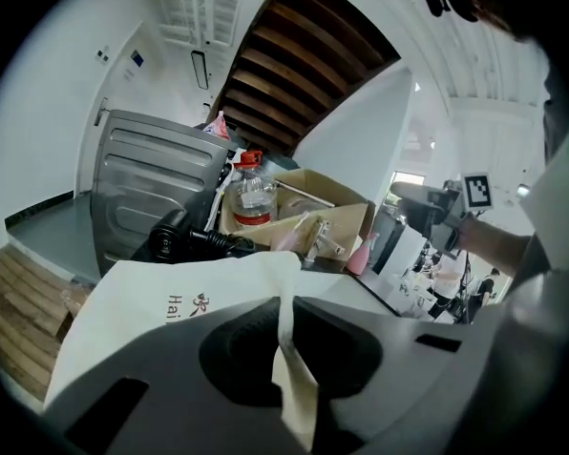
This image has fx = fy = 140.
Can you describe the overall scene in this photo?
A gripper is close to a white paper or bag-like item with printing on it, in a bright room with white walls. Behind it are a black object, an open cardboard box holding a clear container and other items, and a grey ridged panel. On the right, someone's arm is near another device with a black-and-white square marker, and wooden slats are visible overhead.
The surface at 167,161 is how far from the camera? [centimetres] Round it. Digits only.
38
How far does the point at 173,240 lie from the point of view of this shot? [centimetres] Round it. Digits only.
23
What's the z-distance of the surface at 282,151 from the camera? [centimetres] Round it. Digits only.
221
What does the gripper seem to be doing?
Handling a white printed bag or sheet
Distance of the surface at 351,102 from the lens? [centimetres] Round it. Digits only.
134
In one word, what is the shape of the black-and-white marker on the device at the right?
Square
